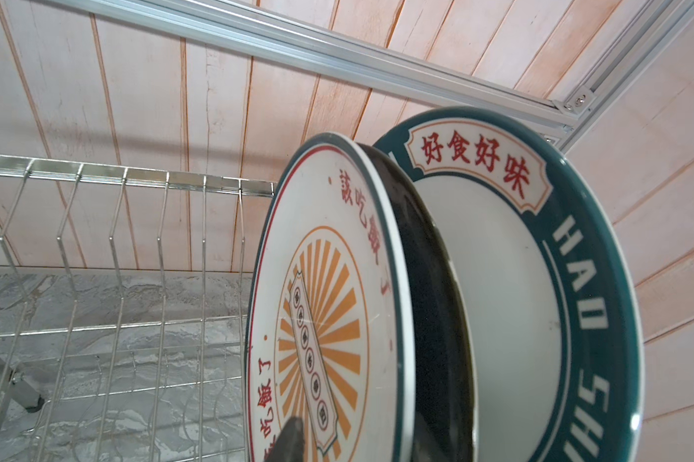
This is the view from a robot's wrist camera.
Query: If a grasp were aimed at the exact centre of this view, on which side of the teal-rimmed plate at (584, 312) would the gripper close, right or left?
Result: left
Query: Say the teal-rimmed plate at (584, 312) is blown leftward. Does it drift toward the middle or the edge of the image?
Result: the middle
